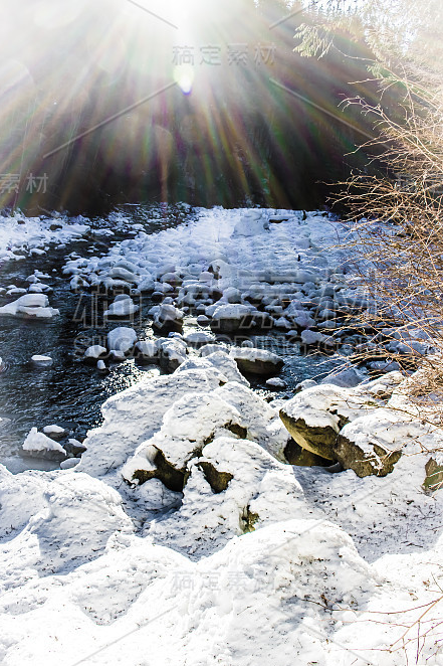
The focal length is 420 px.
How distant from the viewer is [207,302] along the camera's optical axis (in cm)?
781

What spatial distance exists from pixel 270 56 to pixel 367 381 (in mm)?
20504

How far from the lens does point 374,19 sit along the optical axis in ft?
14.1

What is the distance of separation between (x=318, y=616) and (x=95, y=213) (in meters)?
14.2

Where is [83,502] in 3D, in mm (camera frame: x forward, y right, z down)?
(2672, -852, 1043)

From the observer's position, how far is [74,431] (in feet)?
13.8

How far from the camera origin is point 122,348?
18.9 feet

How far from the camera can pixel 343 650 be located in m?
1.61

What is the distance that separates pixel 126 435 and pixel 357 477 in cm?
178

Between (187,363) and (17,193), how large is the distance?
37.4ft

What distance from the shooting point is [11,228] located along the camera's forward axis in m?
10.8

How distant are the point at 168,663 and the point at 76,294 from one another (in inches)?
272

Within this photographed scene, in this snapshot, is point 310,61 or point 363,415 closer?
point 363,415

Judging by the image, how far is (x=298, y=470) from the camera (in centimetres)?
308

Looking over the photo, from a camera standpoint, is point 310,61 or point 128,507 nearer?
point 128,507

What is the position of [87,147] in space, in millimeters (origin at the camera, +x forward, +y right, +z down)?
(16175, -5205, -7232)

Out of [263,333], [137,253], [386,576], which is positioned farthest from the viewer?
[137,253]

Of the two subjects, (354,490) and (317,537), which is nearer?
(317,537)

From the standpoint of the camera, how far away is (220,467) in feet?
9.26

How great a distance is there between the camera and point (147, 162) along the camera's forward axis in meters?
18.1

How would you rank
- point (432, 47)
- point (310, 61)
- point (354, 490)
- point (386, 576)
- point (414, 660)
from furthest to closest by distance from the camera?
point (310, 61), point (432, 47), point (354, 490), point (386, 576), point (414, 660)

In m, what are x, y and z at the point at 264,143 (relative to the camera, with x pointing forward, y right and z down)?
(20.35, 2.12, -9.31)

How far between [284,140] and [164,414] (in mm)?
19948
